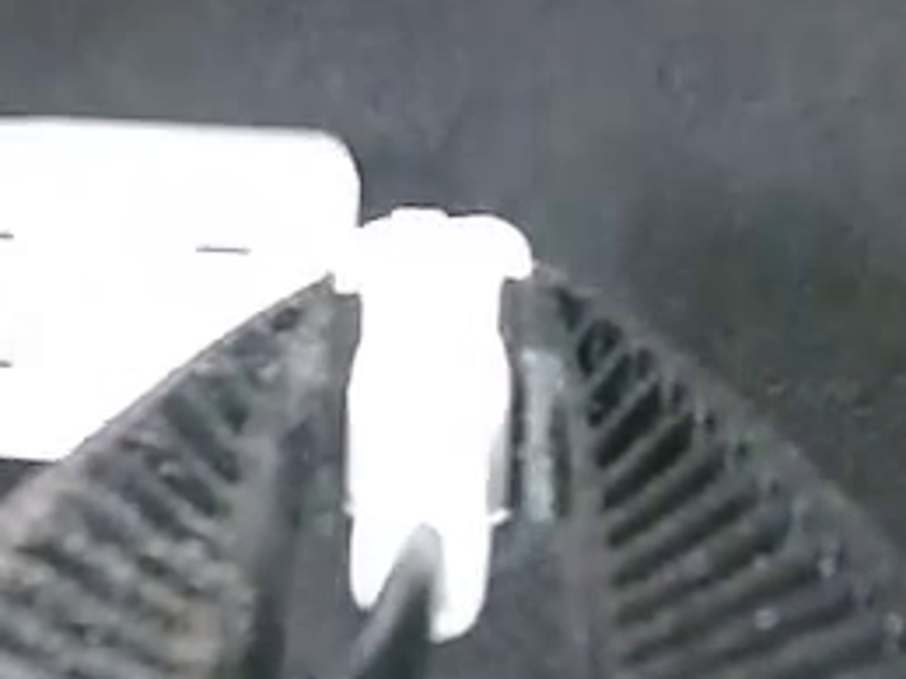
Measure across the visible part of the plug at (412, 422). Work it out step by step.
True size: about 1.2 cm
Endpoints: (349, 415), (509, 433)
Size in pixels = sqrt((509 - 349)^2 + (433 - 415)^2) = 161 px
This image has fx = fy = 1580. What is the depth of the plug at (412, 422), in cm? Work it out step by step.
Depth = focal length * true size / size in pixels = 1580 * 1.2 / 161 = 11.8 cm
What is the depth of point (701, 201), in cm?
15.8
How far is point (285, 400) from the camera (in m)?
0.113
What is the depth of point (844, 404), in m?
0.159
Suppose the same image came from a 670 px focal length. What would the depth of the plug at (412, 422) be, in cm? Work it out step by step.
Depth = focal length * true size / size in pixels = 670 * 1.2 / 161 = 5.0 cm
